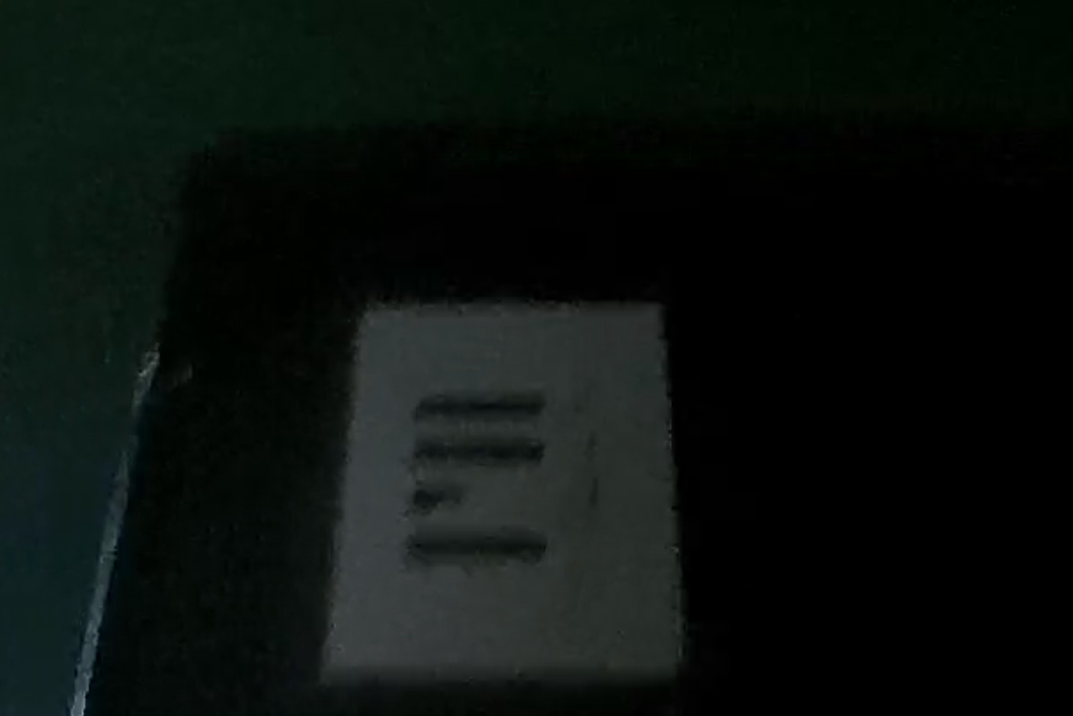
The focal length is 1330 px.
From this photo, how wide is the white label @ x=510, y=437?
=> 1.9 inches
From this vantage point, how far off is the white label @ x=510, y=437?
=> 7.8 inches
